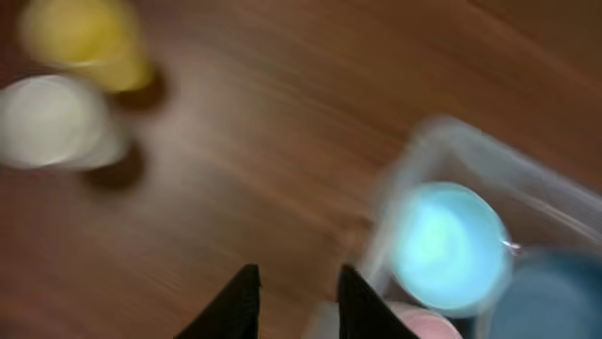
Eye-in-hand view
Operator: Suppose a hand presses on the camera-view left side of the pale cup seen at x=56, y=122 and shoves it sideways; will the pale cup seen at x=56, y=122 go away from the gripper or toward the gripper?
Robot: toward the gripper
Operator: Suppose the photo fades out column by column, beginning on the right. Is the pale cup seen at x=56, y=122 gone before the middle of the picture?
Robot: no
